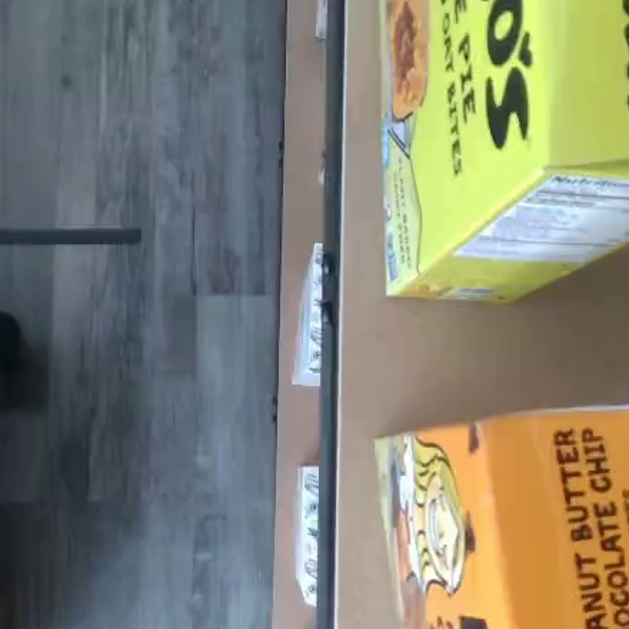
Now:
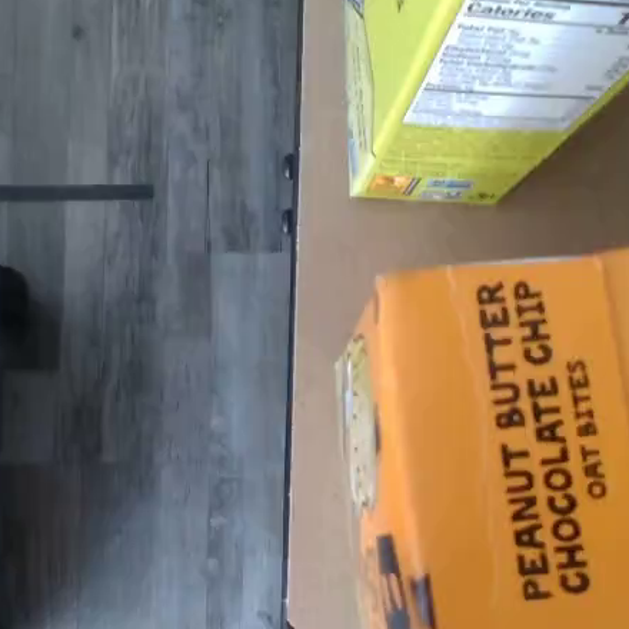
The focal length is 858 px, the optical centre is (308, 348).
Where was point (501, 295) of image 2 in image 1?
[572, 438]
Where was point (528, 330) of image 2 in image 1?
[593, 466]
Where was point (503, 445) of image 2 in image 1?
[576, 553]
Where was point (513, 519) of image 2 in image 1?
[585, 610]
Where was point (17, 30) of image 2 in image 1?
[8, 79]
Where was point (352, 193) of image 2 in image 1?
[388, 293]
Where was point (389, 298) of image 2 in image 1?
[489, 440]
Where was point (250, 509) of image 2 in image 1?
[235, 545]
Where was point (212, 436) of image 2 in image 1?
[197, 474]
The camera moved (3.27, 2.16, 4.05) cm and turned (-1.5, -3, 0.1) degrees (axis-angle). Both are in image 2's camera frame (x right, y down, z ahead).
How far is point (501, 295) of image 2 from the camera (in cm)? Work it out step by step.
In image 1: (572, 438)
Lens distortion: small
With the camera's turn undone = (572, 438) rotated by (1.5, 3, -0.1) degrees = (621, 416)
Parallax in y = 416 − 295 = 121 px
Pixels from centre = 416 − 348 = 68 px
Depth = (focal length × move down − pixels from centre × move ahead) ÷ parallax = (858 × 2.16 − 68 × 4.05) ÷ 121 = (1853.28 − 275.4) ÷ 121 = 1577.88 ÷ 121 = 13.0 cm
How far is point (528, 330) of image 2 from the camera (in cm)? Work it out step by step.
In image 1: (593, 466)
Lens distortion: small
With the camera's turn undone = (593, 466) rotated by (1.5, 3, -0.1) degrees = (643, 445)
Parallax in x = 643 − 528 = 115 px
Pixels from centre = 643 − 308 = 335 px
Depth = (focal length × move right − pixels from centre × move ahead) ÷ parallax = (858 × 3.27 − 335 × 4.05) ÷ 115 = (2805.66 − 1356.75) ÷ 115 = 1448.91 ÷ 115 = 12.6 cm
